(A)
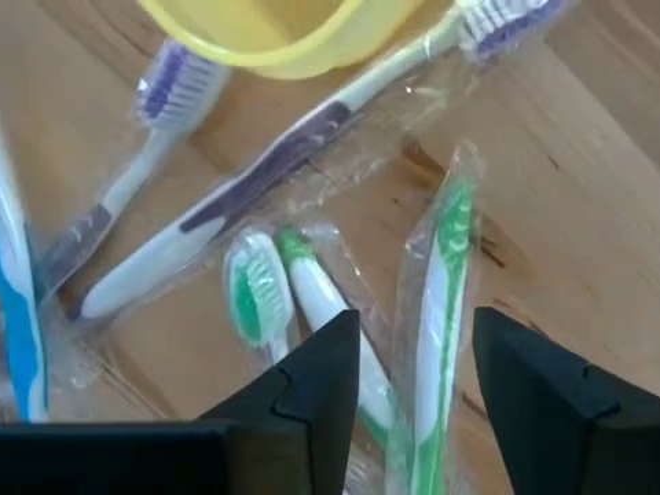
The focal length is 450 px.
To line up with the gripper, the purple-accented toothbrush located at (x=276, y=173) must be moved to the right in this image.
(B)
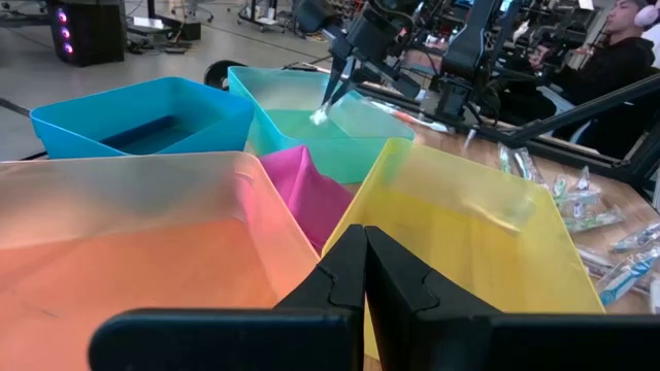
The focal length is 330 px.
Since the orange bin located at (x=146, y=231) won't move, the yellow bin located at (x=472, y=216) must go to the left in the image to meet it.
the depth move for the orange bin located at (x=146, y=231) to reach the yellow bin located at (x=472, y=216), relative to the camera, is farther
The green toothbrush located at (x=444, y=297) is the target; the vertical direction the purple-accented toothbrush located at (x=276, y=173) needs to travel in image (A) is down.
